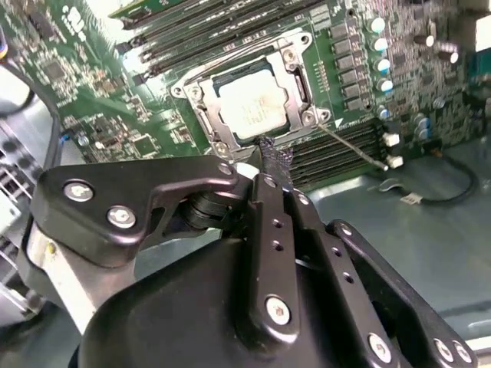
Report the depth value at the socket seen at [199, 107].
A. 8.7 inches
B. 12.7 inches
A.
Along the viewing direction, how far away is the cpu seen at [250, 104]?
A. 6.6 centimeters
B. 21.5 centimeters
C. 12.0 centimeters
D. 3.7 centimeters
B.
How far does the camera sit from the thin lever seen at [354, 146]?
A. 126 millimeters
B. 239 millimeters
B.
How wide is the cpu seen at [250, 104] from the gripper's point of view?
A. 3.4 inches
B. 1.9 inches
B.
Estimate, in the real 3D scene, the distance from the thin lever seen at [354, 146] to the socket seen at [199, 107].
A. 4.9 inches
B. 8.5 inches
A.
